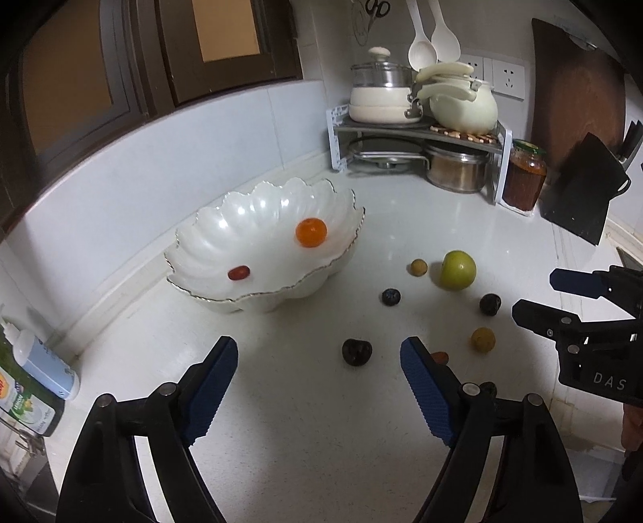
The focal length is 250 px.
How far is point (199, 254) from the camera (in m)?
0.358
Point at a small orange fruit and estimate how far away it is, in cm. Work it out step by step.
Position in the image: (311, 231)
Opposite edges: (296, 234), (326, 231)
Size in the image = √((326 − 296)² + (234 − 231)²) = 30 px
True size ≈ 4.5 cm
Distance = focal length × true size / size in the image = 250 × 4.5 / 30 = 37.5 cm
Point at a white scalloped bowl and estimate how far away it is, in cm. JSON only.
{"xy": [251, 231], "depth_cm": 41.8}
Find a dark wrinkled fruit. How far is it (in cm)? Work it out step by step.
Position in the image: (356, 351)
Opposite edges: (342, 350), (371, 355)
Size in the image = √((371 − 342)² + (355 − 350)²) = 29 px
True size ≈ 2.8 cm
Distance = focal length × true size / size in the image = 250 × 2.8 / 29 = 24.1 cm
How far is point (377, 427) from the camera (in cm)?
18.3
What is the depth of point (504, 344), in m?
0.211
